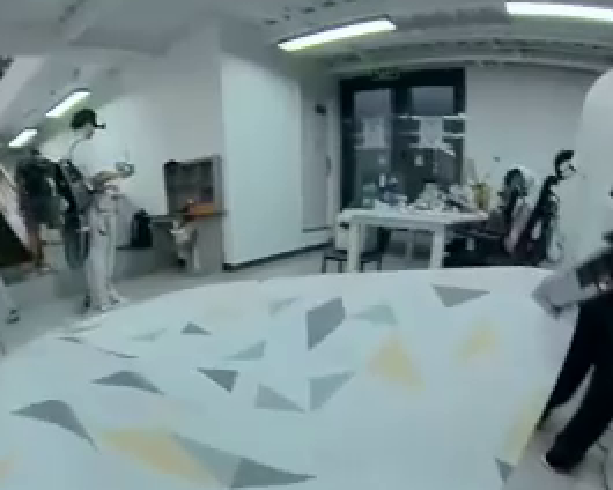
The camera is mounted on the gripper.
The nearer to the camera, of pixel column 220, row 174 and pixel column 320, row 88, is pixel column 220, row 174.
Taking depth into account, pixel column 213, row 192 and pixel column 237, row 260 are 0.8 m apart.
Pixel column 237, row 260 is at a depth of 4.0 m.
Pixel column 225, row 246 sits 4.0 m from the camera.
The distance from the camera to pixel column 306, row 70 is 5.0 m.
